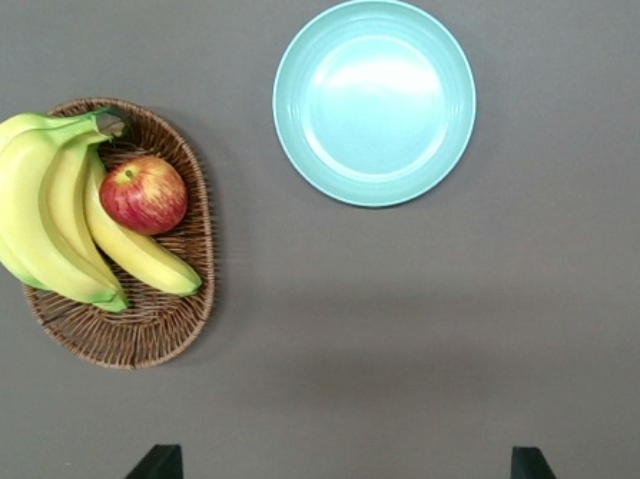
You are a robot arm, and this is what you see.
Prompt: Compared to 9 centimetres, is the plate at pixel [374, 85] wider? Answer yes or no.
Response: yes

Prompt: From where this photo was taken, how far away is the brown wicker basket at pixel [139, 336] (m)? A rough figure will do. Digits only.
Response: 0.59

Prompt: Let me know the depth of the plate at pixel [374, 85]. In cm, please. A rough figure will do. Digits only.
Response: 55

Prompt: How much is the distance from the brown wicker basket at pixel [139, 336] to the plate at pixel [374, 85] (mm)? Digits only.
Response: 364

